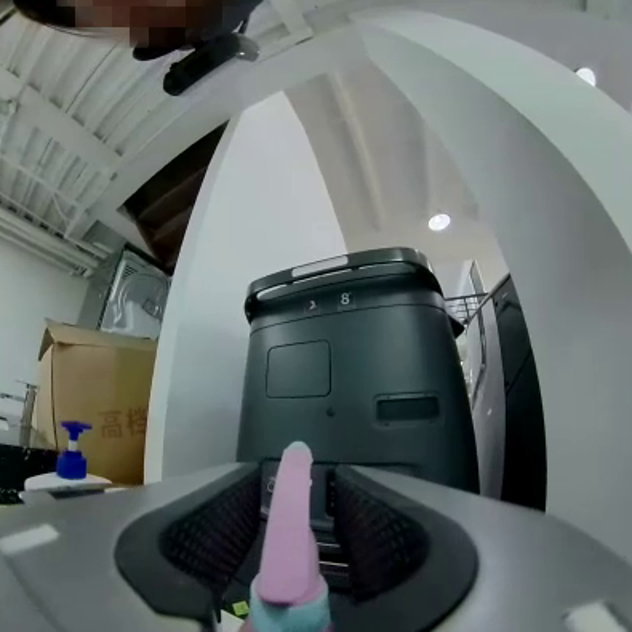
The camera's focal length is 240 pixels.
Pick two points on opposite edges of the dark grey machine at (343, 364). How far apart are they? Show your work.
Actual size ≈ 49.1 cm
Opposite edges: (247, 359), (461, 371)
Size in the image = √((461 - 247)² + (371 - 359)²) = 214 px
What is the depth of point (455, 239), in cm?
485.1
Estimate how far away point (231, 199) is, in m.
0.910
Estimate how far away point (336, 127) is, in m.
3.530
